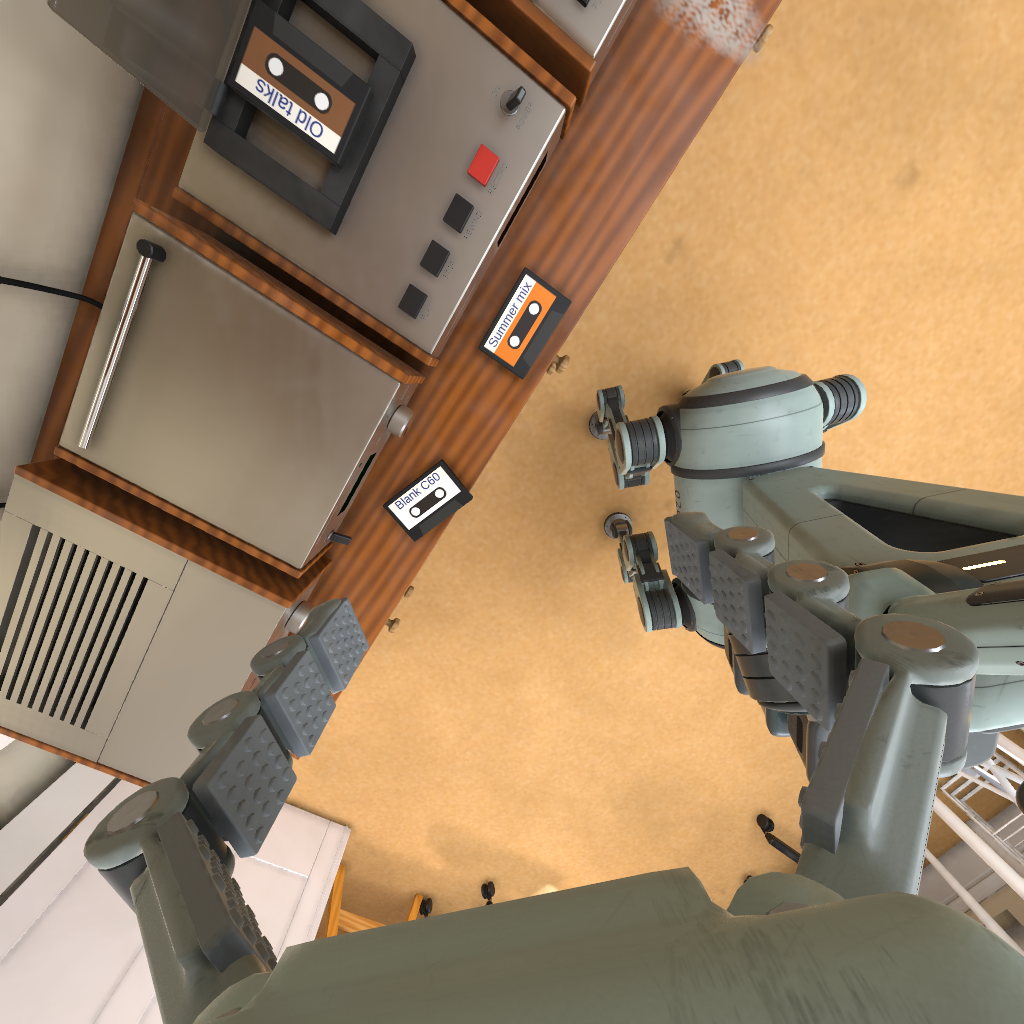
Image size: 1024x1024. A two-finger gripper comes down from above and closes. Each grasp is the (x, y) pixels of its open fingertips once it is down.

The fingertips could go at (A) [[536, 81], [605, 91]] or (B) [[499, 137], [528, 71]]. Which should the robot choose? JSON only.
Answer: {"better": "B", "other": "misses"}

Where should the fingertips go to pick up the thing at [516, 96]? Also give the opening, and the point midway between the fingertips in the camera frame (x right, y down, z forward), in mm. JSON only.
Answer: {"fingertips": [[492, 72], [536, 136]], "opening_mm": 60, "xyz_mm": [2, -360, 356]}

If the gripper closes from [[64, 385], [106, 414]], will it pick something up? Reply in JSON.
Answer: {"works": false, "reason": "off_balance"}

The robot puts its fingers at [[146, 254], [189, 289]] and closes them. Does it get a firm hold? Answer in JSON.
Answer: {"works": false, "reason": "off_balance"}

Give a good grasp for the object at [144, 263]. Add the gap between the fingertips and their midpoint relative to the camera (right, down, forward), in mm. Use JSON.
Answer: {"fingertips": [[105, 343], [139, 362]], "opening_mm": 31, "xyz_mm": [-364, -149, 375]}

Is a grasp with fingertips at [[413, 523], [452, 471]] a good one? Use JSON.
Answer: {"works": false, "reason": "too_narrow"}

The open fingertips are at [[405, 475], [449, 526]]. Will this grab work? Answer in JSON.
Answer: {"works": true}

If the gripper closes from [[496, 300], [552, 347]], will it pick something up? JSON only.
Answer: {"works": true}

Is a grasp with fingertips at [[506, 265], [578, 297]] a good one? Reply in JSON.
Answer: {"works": false, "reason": "slips"}

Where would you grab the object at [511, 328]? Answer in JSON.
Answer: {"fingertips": [[491, 302], [555, 348]]}

